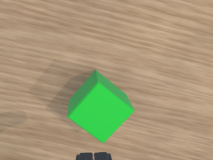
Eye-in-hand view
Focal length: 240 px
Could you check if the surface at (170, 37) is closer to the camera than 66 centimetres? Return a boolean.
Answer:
true
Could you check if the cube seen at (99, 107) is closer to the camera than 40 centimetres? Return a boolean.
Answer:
true
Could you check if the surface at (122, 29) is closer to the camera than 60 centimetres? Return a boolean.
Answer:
true
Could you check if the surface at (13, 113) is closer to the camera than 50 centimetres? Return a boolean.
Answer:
true
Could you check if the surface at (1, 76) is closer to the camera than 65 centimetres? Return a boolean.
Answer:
true
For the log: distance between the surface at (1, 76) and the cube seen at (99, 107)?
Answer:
roughly 0.119 metres
